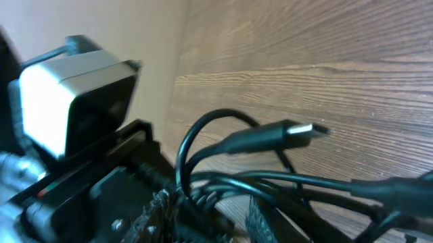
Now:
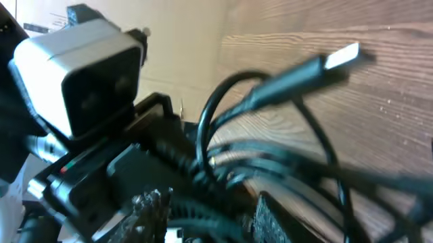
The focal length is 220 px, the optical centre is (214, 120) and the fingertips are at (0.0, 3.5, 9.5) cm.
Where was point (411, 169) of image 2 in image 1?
[346, 170]
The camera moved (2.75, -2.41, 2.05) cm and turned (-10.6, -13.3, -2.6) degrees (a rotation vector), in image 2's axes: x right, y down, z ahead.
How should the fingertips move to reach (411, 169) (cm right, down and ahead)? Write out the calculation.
In image 1: (346, 170)
Lens distortion: small
With the camera's turn undone = (346, 170) rotated by (10.6, 13.3, 2.6) degrees = (420, 142)
Parallax in y = 142 - 169 = -27 px
Pixels from centre = 142 - 120 = 22 px
Depth = (focal length * move down - pixels from centre * move ahead) / parallax = (220 * (-2.41) - 22 * 2.05) / (-27) = (-530.2 - 45.1) / (-27) = -575.3 / (-27) = 21.3 cm
Right of the camera = (x - centre x) * depth / focal length = (411 - 214) * 21.3 / 220 = 19.1 cm
Down from the camera = (y - centre y) * depth / focal length = (169 - 120) * 21.3 / 220 = 4.7 cm
Offset = (right, down, depth) - fingertips = (19.1, 4.7, 21.3) - (0.0, 3.5, 9.5) = (19.1, 1.2, 11.8) cm
Would closing now pinch that exact spot? no
